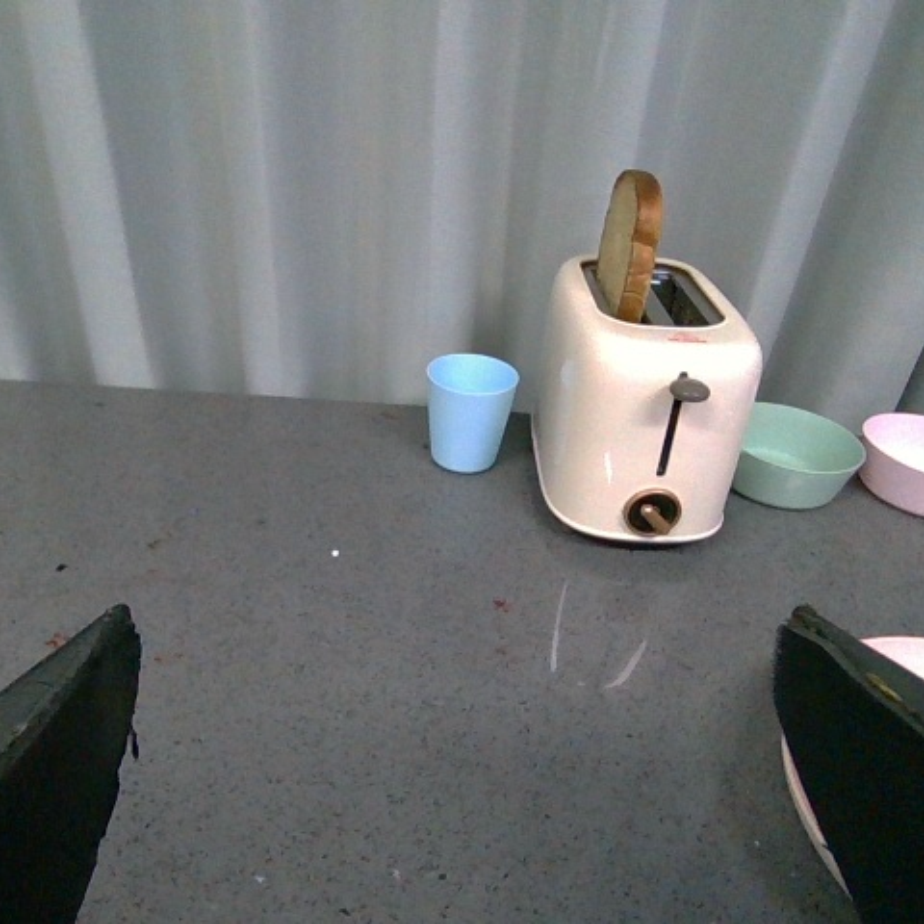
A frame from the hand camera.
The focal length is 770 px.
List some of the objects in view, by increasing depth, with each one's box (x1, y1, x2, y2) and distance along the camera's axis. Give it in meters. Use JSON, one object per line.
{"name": "pink toaster", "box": [531, 258, 762, 545], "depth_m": 0.522}
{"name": "bread slice", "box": [595, 169, 662, 323], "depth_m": 0.532}
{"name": "blue cup", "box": [427, 354, 520, 474], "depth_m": 0.619}
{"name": "green bowl", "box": [732, 402, 866, 510], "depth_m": 0.698}

